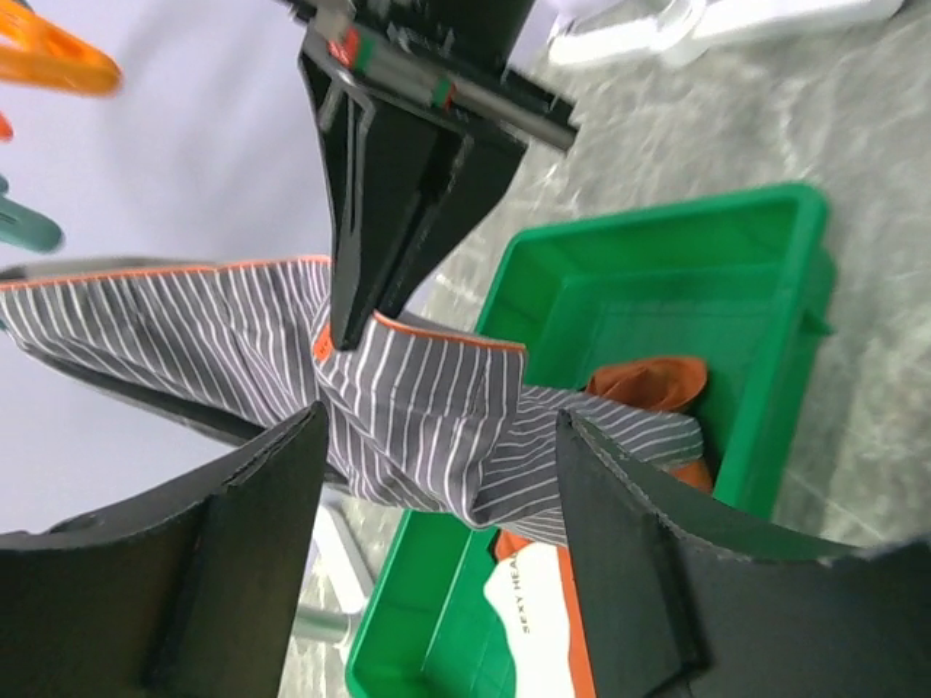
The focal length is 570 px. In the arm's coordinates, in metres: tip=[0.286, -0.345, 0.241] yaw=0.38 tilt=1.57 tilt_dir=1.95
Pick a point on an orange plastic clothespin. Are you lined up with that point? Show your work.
Orange plastic clothespin: at (50, 58)
Going straight down, the gripper lands at: (810, 595)
Error right in the image: about -0.052 m
Error up in the image: about 0.108 m
Image right, in the arm's axes = (cos(yaw), sin(yaw)) = (cos(0.38), sin(0.38)) = (0.929, 0.371)
Image up, in the arm's axes = (-sin(yaw), cos(yaw)) = (-0.371, 0.929)
Move = error right * image right + error up * image up = -0.052 * (0.929, 0.371) + 0.108 * (-0.371, 0.929) = (-0.088, 0.081) m
Goal = tip + move = (0.286, -0.345) + (-0.088, 0.081) = (0.198, -0.264) m
Length of the move = sqrt((-0.088)^2 + 0.081^2) = 0.120 m
Lined up (within 0.02 m)? 0.120 >= 0.02, so no
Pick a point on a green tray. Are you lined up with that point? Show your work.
Green tray: at (722, 279)
Going straight down, the gripper lands at: (810, 595)
Error right in the image: about 0.019 m (measured parallel to the ground, though from here the point appears left of the landing spot)
Error up in the image: about 0.191 m
Image right, in the arm's axes = (cos(yaw), sin(yaw)) = (cos(0.38), sin(0.38)) = (0.929, 0.371)
Image up, in the arm's axes = (-sin(yaw), cos(yaw)) = (-0.371, 0.929)
Move = error right * image right + error up * image up = 0.019 * (0.929, 0.371) + 0.191 * (-0.371, 0.929) = (-0.053, 0.184) m
Goal = tip + move = (0.286, -0.345) + (-0.053, 0.184) = (0.233, -0.161) m
Length of the move = sqrt((-0.053)^2 + 0.184^2) = 0.191 m
Lined up (within 0.02 m)? 0.191 >= 0.02, so no
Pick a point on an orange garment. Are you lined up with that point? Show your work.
Orange garment: at (655, 384)
Going straight down, the gripper lands at: (810, 595)
Error right in the image: about -0.025 m
Error up in the image: about 0.111 m
Image right, in the arm's axes = (cos(yaw), sin(yaw)) = (cos(0.38), sin(0.38)) = (0.929, 0.371)
Image up, in the arm's axes = (-sin(yaw), cos(yaw)) = (-0.371, 0.929)
Move = error right * image right + error up * image up = -0.025 * (0.929, 0.371) + 0.111 * (-0.371, 0.929) = (-0.064, 0.094) m
Goal = tip + move = (0.286, -0.345) + (-0.064, 0.094) = (0.222, -0.251) m
Length of the move = sqrt((-0.064)^2 + 0.094^2) = 0.114 m
Lined up (within 0.02 m)? 0.114 >= 0.02, so no
